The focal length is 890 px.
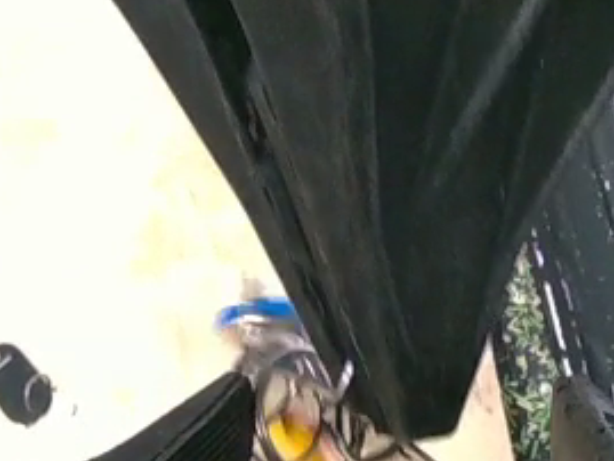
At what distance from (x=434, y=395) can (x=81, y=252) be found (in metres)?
0.382

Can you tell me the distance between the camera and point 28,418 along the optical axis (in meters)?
0.431

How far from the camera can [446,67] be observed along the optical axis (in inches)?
4.03

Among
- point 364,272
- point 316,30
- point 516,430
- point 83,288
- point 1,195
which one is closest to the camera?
point 316,30

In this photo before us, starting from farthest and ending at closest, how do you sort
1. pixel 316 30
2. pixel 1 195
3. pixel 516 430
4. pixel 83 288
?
1. pixel 1 195
2. pixel 83 288
3. pixel 516 430
4. pixel 316 30

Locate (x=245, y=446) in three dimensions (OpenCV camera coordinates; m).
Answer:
(-0.009, 0.034, 0.143)

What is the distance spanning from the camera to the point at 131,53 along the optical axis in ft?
1.789

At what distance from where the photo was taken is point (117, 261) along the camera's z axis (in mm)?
471

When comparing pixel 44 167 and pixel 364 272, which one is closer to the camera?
pixel 364 272

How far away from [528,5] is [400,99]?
1.9cm

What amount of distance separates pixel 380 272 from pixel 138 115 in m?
0.433

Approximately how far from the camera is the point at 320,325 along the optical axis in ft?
0.381

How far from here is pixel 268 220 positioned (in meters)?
0.108

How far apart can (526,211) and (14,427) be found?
0.365 meters

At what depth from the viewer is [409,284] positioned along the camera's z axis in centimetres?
10.8

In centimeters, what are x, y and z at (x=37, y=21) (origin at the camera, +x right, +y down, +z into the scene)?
(-16.0, -12.6, 57.1)

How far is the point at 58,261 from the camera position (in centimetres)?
47.7

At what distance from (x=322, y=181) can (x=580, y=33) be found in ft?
0.147

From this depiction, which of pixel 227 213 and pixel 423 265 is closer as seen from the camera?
pixel 423 265

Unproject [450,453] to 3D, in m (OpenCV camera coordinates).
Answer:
(0.064, 0.100, 0.391)

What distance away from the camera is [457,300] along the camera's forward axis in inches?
4.56

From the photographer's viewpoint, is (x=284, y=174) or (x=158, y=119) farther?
(x=158, y=119)
